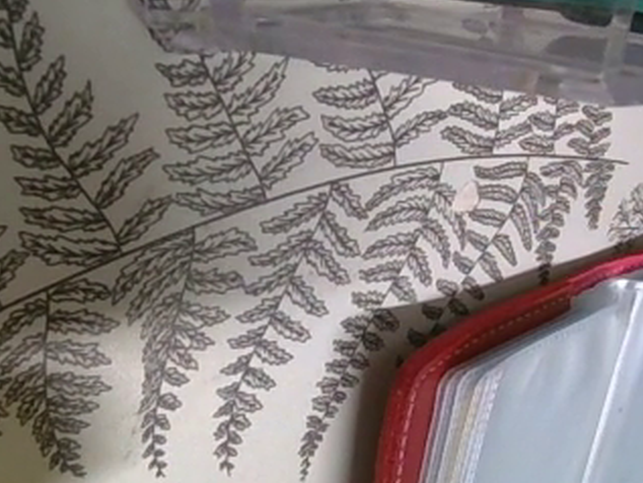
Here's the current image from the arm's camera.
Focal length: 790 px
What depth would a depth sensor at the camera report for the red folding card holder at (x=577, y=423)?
The distance between the lens and the red folding card holder at (x=577, y=423) is 178 millimetres.

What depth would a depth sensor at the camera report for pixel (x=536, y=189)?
The distance between the lens and pixel (x=536, y=189) is 151 millimetres.

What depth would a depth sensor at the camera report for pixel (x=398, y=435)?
The distance between the lens and pixel (x=398, y=435) is 129 millimetres.

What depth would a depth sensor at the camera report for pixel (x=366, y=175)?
The distance between the lens and pixel (x=366, y=175) is 118 millimetres.

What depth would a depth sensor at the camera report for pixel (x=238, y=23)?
The distance between the lens and pixel (x=238, y=23) is 94 millimetres.

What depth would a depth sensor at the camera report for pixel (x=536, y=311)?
The distance between the lens and pixel (x=536, y=311) is 155 millimetres.

